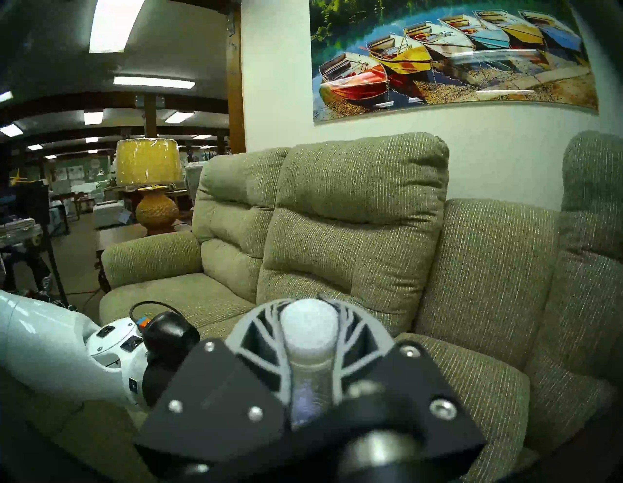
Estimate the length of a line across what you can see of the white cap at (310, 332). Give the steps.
Physical span ~ 2.8 cm
Opposite edges: (307, 299), (313, 363)
Apparent span = sqrt((313 - 307)**2 + (363 - 299)**2) = 64 px
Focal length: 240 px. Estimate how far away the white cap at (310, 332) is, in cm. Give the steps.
Depth = focal length * physical span / apparent span = 240 * 2.8 / 64 = 10.5 cm
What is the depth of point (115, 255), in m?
1.07
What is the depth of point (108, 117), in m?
3.92
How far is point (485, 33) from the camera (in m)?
0.60
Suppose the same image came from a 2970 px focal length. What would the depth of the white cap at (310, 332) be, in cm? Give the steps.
Depth = focal length * physical span / apparent span = 2970 * 2.8 / 64 = 129.9 cm
